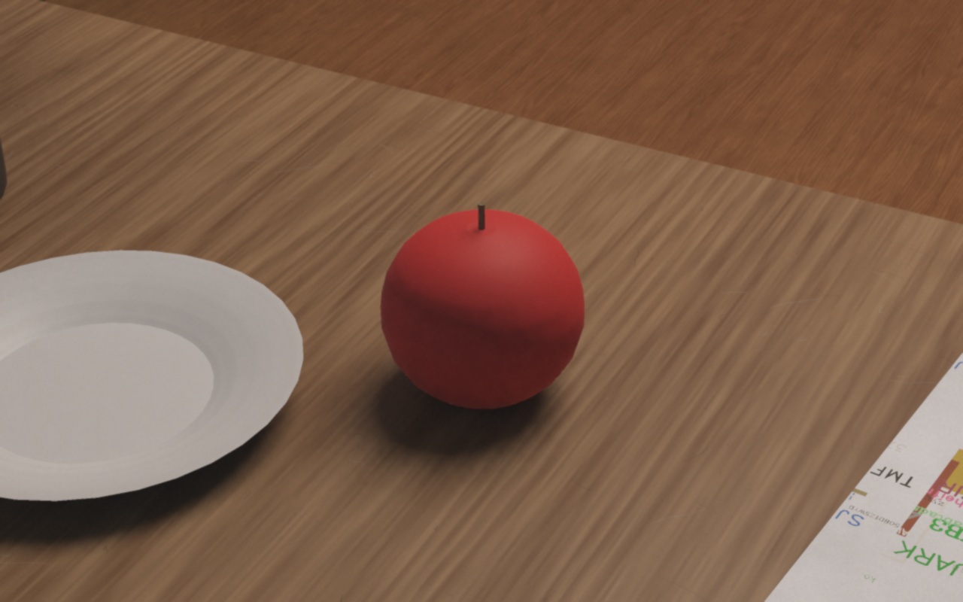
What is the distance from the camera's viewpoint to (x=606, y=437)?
0.663 metres

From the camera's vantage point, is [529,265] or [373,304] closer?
[529,265]

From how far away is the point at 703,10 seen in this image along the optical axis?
2.775 metres

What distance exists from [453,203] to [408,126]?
7.4cm

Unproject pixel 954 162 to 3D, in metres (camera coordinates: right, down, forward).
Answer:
(0.613, -0.180, 2.384)

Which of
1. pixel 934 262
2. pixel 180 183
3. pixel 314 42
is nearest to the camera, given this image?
pixel 934 262

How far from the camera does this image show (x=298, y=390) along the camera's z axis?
68.9 centimetres

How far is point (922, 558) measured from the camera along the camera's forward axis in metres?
0.594

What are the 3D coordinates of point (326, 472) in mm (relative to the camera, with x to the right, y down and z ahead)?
(-55, 60, 649)

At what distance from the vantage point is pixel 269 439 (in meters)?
0.665

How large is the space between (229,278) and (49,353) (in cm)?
7.5

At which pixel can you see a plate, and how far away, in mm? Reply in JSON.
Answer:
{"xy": [134, 370], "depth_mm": 694}

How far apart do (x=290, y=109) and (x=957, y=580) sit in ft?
1.374

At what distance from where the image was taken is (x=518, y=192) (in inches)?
31.84

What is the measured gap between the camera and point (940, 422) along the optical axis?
654 millimetres

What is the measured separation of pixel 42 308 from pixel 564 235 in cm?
21.7

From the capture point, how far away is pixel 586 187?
2.662 ft

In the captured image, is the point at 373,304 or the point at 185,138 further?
the point at 185,138
